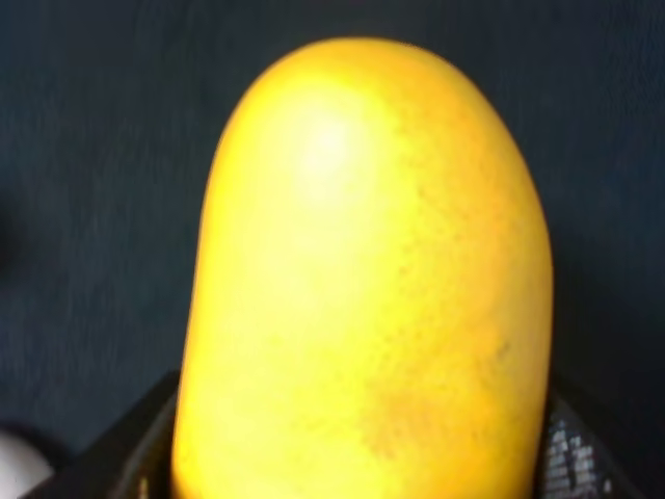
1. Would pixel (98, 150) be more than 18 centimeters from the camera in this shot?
Yes
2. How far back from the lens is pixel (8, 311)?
Roughly 30.0 centimeters from the viewpoint.
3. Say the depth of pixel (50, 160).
It's about 28.9 centimeters away.
